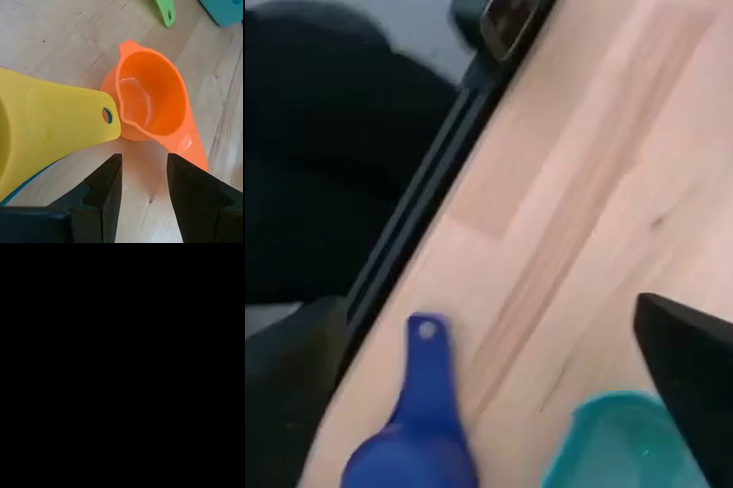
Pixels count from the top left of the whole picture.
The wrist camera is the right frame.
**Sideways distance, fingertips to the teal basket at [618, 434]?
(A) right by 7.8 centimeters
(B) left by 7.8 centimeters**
A

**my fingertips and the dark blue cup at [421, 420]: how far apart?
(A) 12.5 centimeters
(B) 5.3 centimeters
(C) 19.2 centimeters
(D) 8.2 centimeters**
C

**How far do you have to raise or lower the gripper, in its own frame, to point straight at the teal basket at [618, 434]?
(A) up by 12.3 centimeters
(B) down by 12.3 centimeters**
B

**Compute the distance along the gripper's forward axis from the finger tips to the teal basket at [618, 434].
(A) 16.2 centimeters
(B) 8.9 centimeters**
B

